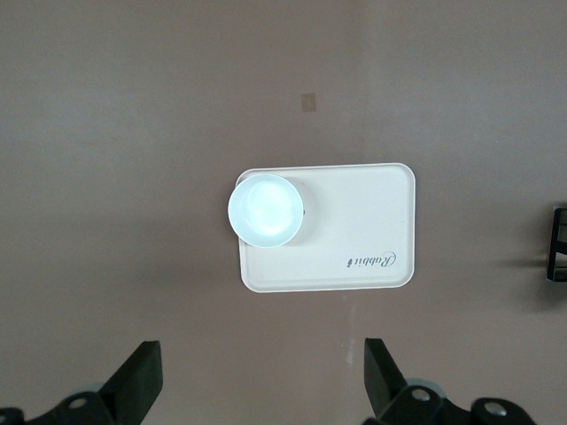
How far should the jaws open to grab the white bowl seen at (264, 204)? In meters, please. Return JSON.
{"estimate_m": 0.119}
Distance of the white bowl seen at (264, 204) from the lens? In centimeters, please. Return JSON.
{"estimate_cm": 57.8}
